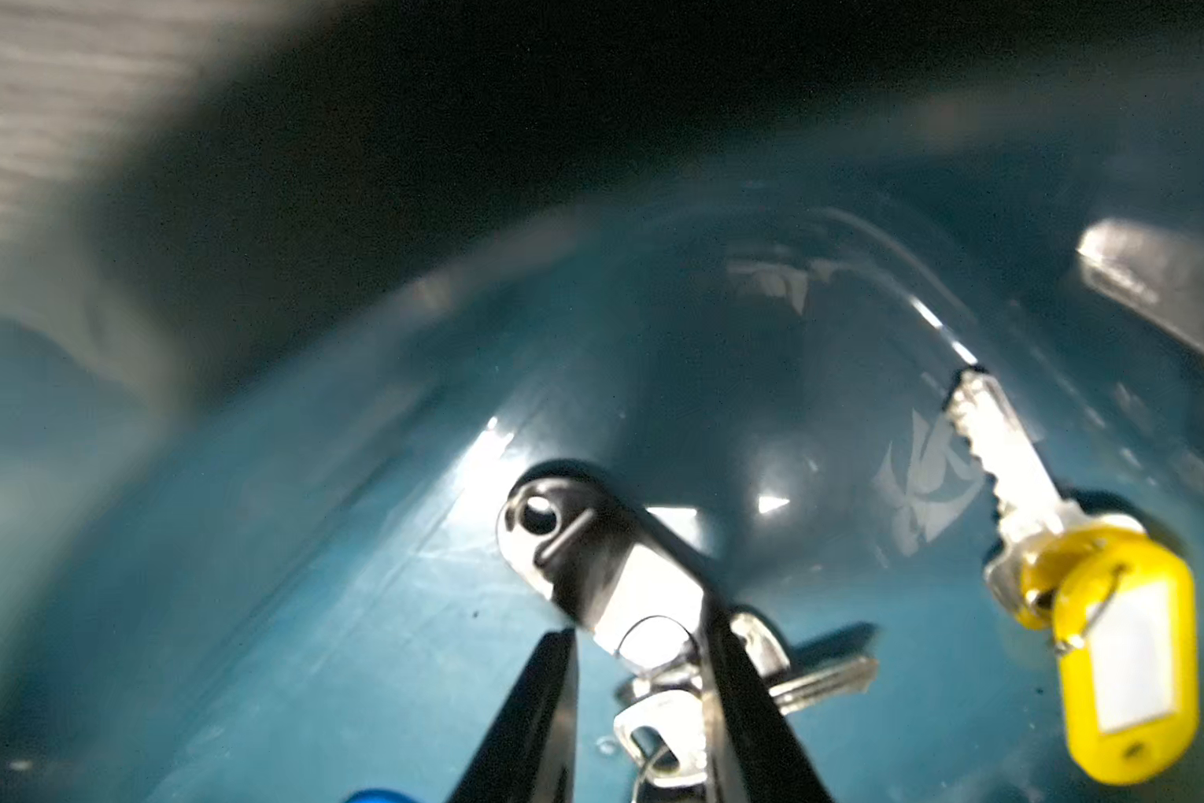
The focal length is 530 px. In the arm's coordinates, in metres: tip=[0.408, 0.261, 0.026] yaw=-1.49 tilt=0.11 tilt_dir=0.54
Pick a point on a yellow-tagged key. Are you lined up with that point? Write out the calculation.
Yellow-tagged key: pixel (1114, 656)
Going straight down, the gripper lands at: (661, 626)
Offset right in the image ≈ 0.079 m
Offset up in the image ≈ 0.003 m
Image right, in the arm's axes = (cos(yaw), sin(yaw)) = (cos(-1.49), sin(-1.49)) = (0.081, -0.997)
Image up, in the arm's axes = (-sin(yaw), cos(yaw)) = (0.997, 0.081)
Move = offset right × image right + offset up × image up = 0.079 × (0.081, -0.997) + 0.003 × (0.997, 0.081) = (0.009, -0.079) m
New position = tip + move = (0.408, 0.261) + (0.009, -0.079) = (0.417, 0.182) m
Length of the move = √(0.009² + (-0.079)²) = 0.080 m
Lined up (within 0.02 m)? 0.080 ≥ 0.02, so no
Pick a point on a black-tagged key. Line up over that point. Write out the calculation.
Black-tagged key: pixel (575, 540)
Going straight down, the gripper lands at: (661, 626)
Offset right in the image ≈ -0.016 m
Offset up in the image ≈ 0.016 m
Image right, in the arm's axes = (cos(yaw), sin(yaw)) = (cos(-1.49), sin(-1.49)) = (0.081, -0.997)
Image up, in the arm's axes = (-sin(yaw), cos(yaw)) = (0.997, 0.081)
Move = offset right × image right + offset up × image up = -0.016 × (0.081, -0.997) + 0.016 × (0.997, 0.081) = (0.015, 0.017) m
New position = tip + move = (0.408, 0.261) + (0.015, 0.017) = (0.423, 0.278) m
Length of the move = √(0.015² + 0.017²) = 0.023 m
Lined up before the move (within 0.02 m)? 0.023 ≥ 0.02, so no
